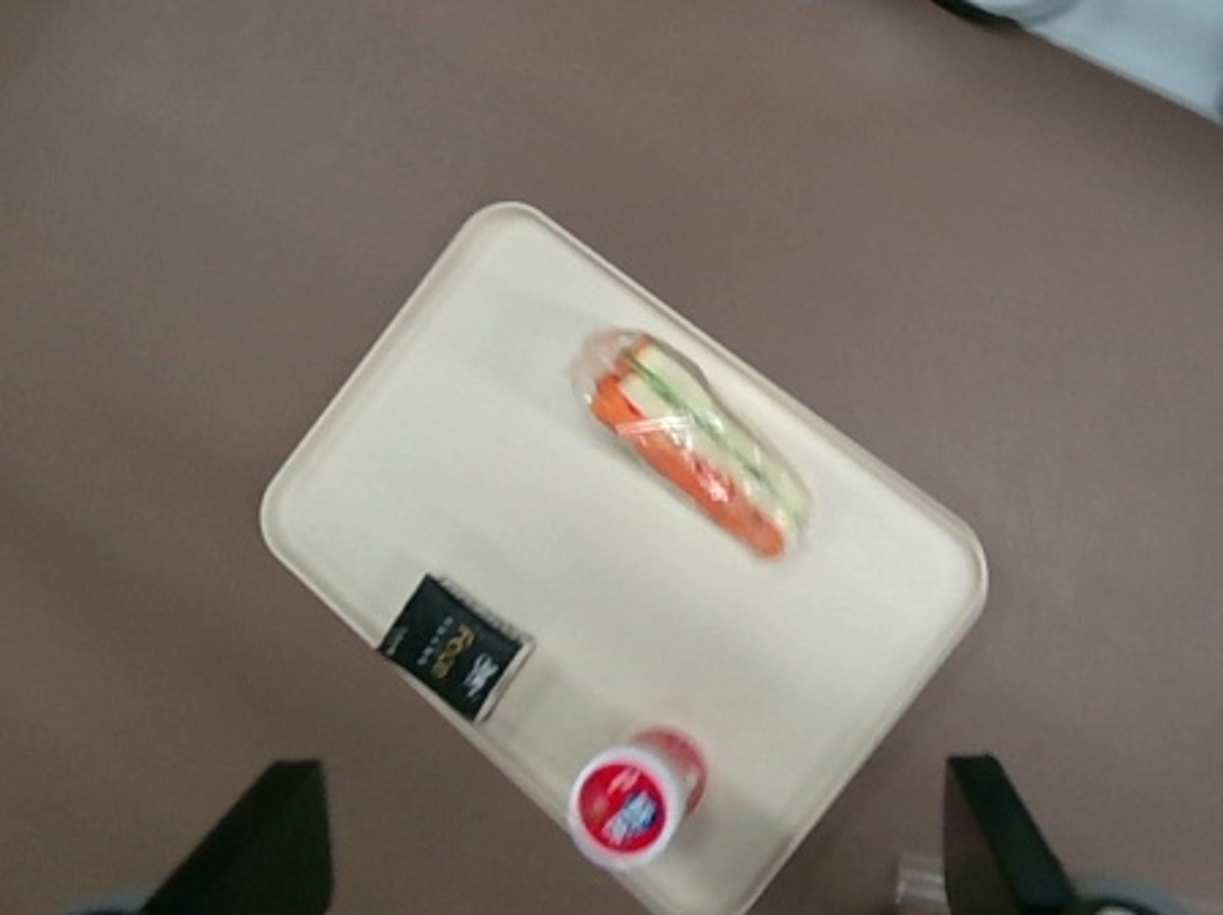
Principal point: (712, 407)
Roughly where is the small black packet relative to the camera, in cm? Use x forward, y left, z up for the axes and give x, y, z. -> (59.2, 14.1, -13.9)
